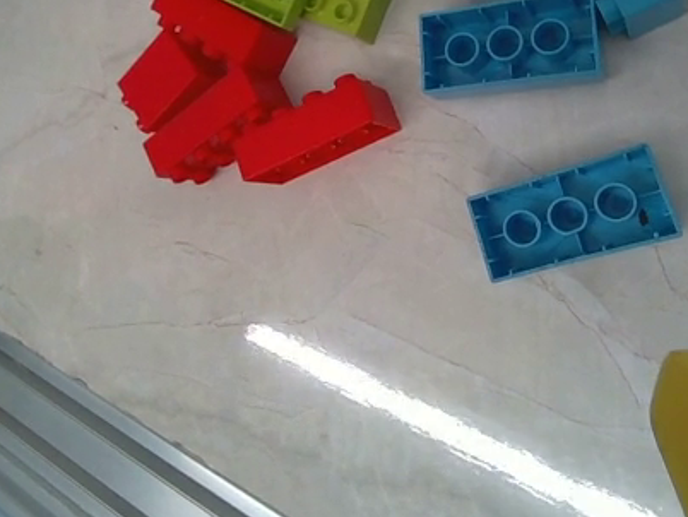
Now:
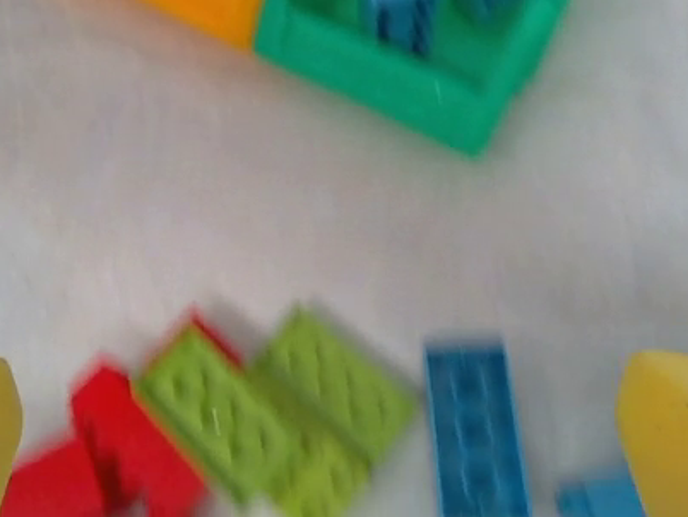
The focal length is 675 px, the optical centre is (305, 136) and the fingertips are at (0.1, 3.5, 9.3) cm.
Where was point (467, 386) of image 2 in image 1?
out of view
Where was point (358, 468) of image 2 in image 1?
out of view
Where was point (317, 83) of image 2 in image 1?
out of view
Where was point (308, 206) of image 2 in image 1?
out of view
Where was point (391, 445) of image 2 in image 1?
out of view
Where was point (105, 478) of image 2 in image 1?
[190, 51]
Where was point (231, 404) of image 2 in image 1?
out of view
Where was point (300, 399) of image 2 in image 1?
out of view
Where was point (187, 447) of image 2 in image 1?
[233, 2]
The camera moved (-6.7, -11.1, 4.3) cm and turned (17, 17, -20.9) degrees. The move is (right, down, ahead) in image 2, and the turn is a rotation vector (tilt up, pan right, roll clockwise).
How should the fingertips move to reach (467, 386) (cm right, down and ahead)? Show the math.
Same point in image 1: out of view, so can't triangulate
Depth ≈ 25.4 cm
Right of the camera = (x - centre x) * depth / focal length = (467 - 305) * 25.4 / 675 = 6.1 cm
Down from the camera = (y - centre y) * depth / focal length = (386 - 136) * 25.4 / 675 = 9.4 cm
Offset = (right, down, depth) - fingertips = (6.1, 9.4, 25.4) - (0.1, 3.5, 9.3) = (6.0, 5.9, 16.1) cm
Is that point where the fingertips would close? no
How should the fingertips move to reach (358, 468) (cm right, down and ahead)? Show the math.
Same point in image 1: out of view, so can't triangulate
Depth ≈ 24.6 cm
Right of the camera = (x - centre x) * depth / focal length = (358 - 305) * 24.6 / 675 = 1.9 cm
Down from the camera = (y - centre y) * depth / focal length = (468 - 136) * 24.6 / 675 = 12.1 cm
Offset = (right, down, depth) - fingertips = (1.9, 12.1, 24.6) - (0.1, 3.5, 9.3) = (1.8, 8.6, 15.3) cm
Is that point where the fingertips would close? no
